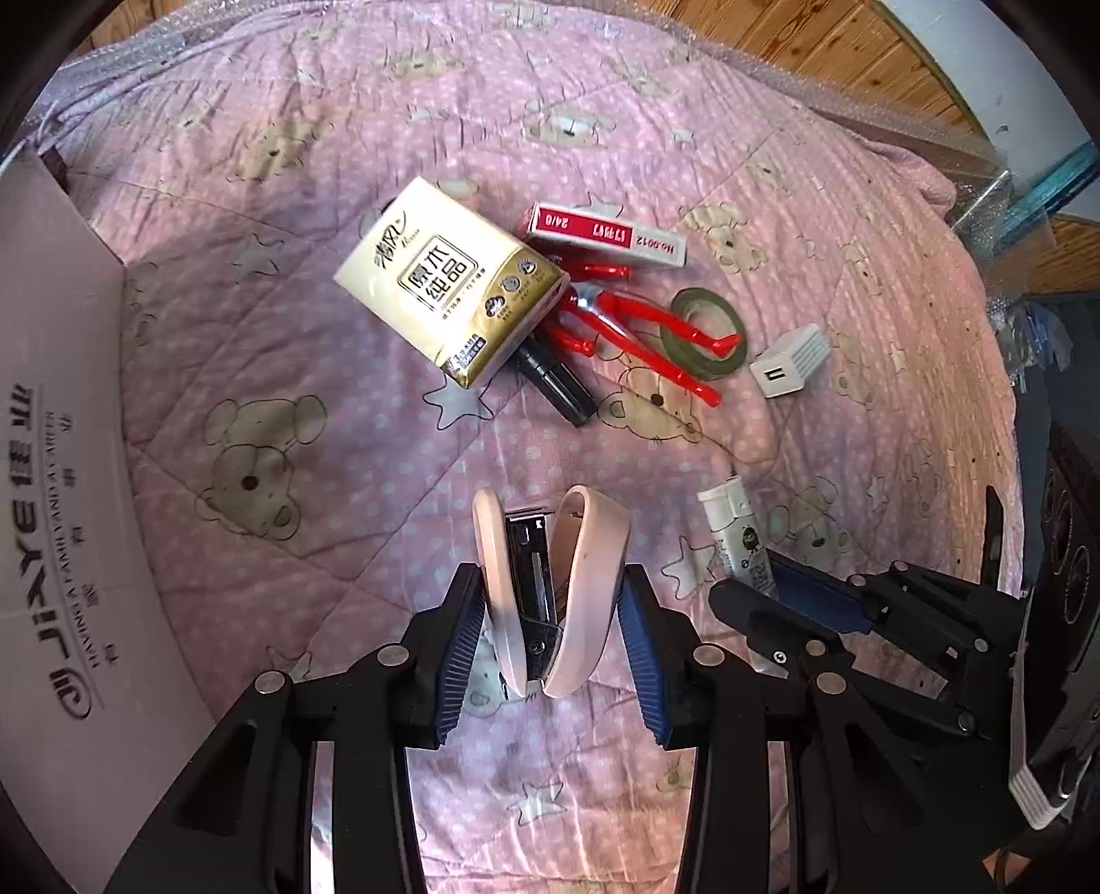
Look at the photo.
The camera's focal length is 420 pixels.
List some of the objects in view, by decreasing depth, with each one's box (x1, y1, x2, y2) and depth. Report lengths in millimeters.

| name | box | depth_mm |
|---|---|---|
| green tape roll | [660, 287, 748, 381] | 192 |
| white eraser | [750, 324, 830, 397] | 188 |
| red handled pliers | [540, 282, 741, 407] | 172 |
| black marker | [510, 335, 597, 428] | 167 |
| white glue stick | [697, 474, 787, 677] | 144 |

